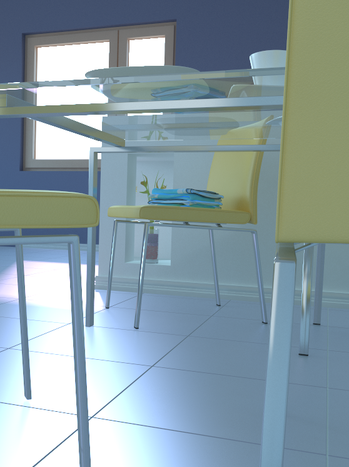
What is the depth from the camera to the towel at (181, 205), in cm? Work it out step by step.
Edge pixels: (148, 203), (220, 206)
Actual size across the line of sight ≈ 25.1 cm
Apparent size = √((220 - 148)² + (206 - 203)²) = 72 px
Focal length ≈ 550 px
Depth = focal length · actual size / apparent size = 550 · 25.1 / 72 = 191.7 cm
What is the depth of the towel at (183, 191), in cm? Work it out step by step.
Edge pixels: (151, 193), (219, 194)
Actual size across the line of sight ≈ 23.5 cm
Apparent size = √((219 - 151)² + (194 - 193)²) = 68 px
Depth = focal length · actual size / apparent size = 550 · 23.5 / 68 = 190.1 cm
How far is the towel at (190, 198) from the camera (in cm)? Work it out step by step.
Edge pixels: (148, 197), (221, 199)
Actual size across the line of sight ≈ 25.2 cm
Apparent size = √((221 - 148)² + (199 - 197)²) = 73 px
Depth = focal length · actual size / apparent size = 550 · 25.2 / 73 = 189.9 cm
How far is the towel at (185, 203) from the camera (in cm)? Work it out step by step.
Edge pixels: (148, 202), (222, 204)
Actual size across the line of sight ≈ 25.7 cm
Apparent size = √((222 - 148)² + (204 - 202)²) = 74 px
Depth = focal length · actual size / apparent size = 550 · 25.7 / 74 = 191.0 cm
